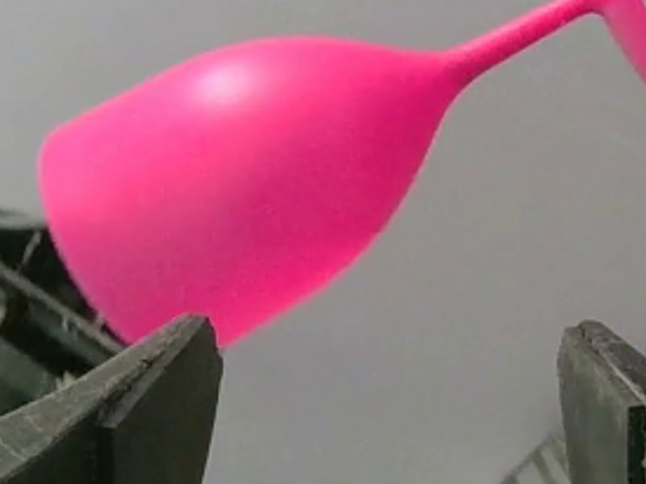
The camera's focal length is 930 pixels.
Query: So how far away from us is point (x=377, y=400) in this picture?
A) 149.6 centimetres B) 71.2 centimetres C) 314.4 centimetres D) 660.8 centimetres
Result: B) 71.2 centimetres
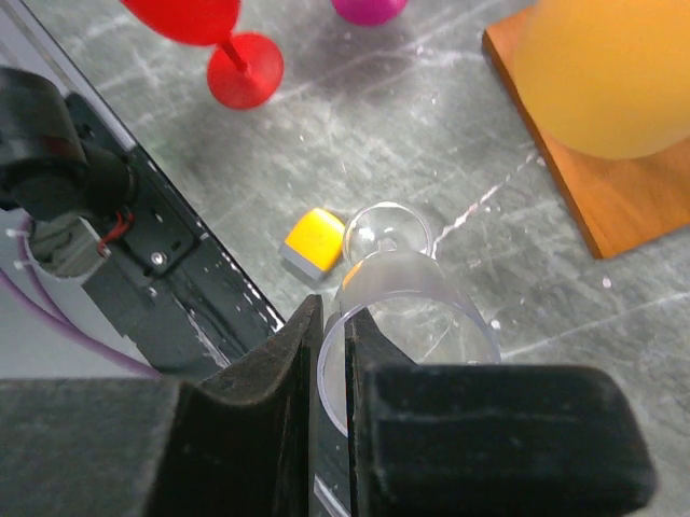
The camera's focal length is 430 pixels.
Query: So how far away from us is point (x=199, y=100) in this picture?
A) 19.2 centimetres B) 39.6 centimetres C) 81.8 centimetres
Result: B) 39.6 centimetres
